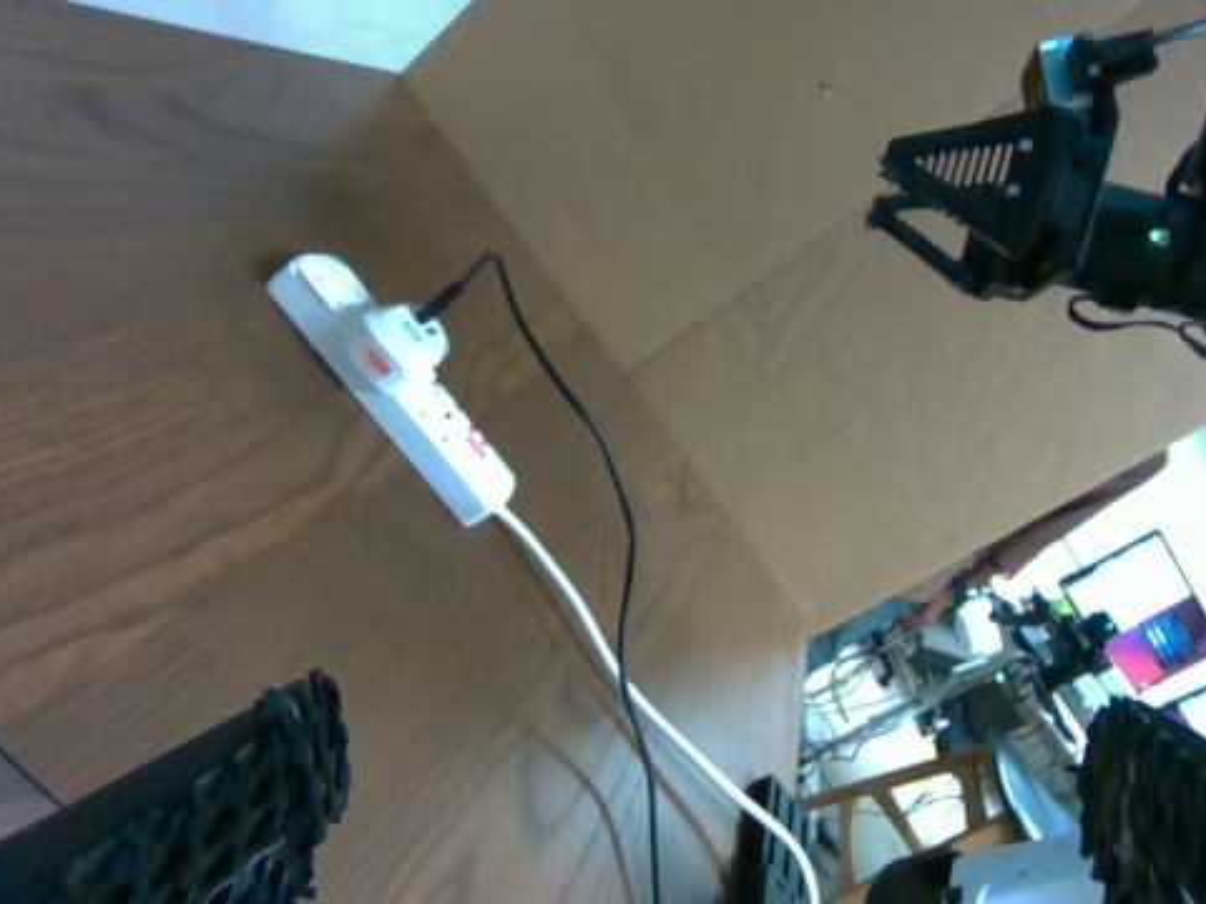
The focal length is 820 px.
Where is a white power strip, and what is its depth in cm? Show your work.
Pixel: (378, 350)
Opposite edges: (306, 255), (509, 494)
Apparent size = sqrt((509 - 306)**2 + (494 - 255)**2) = 314 px
True size ~ 20.6 cm
Depth = focal length * true size / apparent size = 820 * 20.6 / 314 = 53.8 cm
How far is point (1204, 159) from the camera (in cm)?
40.5
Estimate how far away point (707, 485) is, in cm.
101.0
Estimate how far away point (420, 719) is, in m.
0.438
